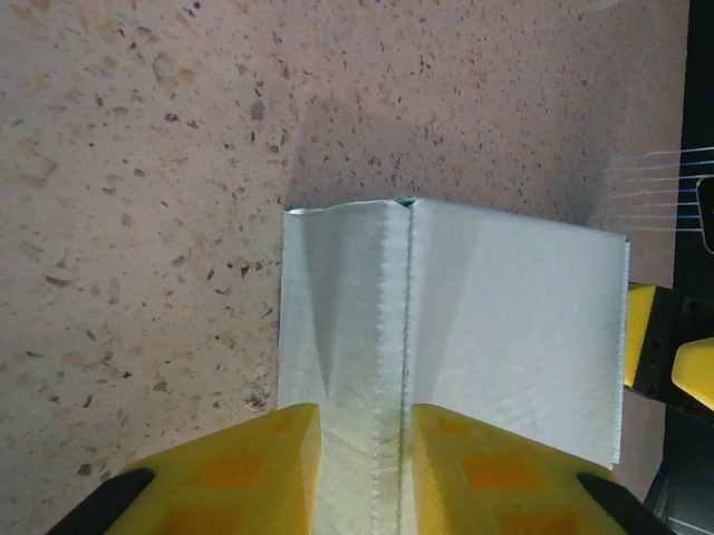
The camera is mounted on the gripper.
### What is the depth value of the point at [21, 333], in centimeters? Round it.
roughly 8 cm

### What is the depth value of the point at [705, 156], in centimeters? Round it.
roughly 59 cm

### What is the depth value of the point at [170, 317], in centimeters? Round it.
roughly 10 cm

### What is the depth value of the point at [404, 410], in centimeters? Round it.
roughly 9 cm

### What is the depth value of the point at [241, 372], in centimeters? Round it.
roughly 11 cm

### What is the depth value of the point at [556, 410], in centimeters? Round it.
roughly 14 cm

